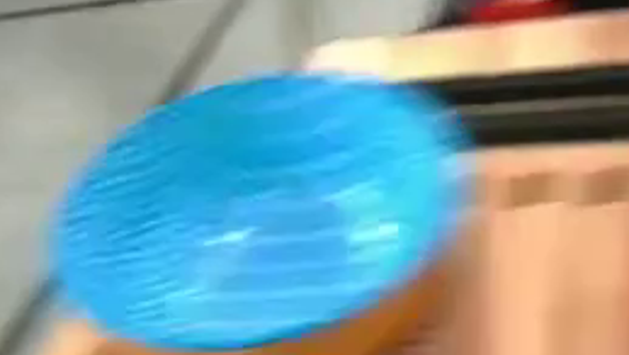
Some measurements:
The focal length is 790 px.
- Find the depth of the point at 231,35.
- It's about 280.2 centimeters away.
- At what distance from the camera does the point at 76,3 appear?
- About 337.3 centimeters from the camera.
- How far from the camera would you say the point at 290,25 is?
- About 275.5 centimeters from the camera.
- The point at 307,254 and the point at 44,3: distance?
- It comes to 353.0 centimeters.
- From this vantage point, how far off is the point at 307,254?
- I'd say 23.6 centimeters.
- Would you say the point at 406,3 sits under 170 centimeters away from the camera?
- no
